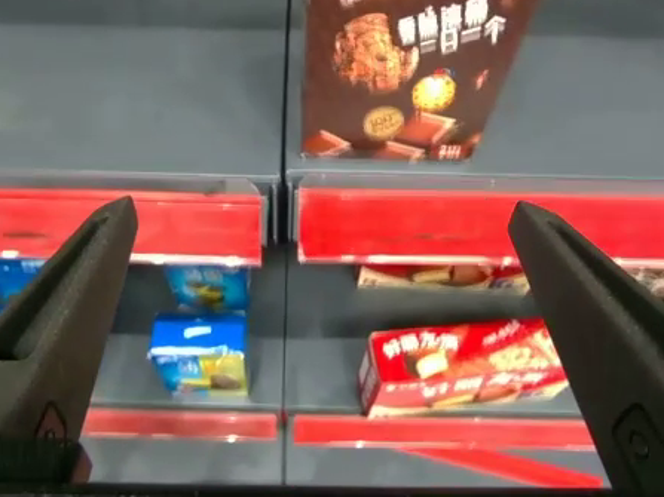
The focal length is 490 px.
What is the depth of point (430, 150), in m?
0.251
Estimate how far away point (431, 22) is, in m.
0.195
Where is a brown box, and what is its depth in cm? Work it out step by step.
Location: (421, 60)
Edges: (305, 62), (513, 62)
Span in the image = 513 - 305 = 208 px
True span ≈ 8.9 cm
Distance from the camera = focal length × true span / span in the image = 490 × 8.9 / 208 = 21.0 cm
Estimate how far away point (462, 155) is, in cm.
25.2
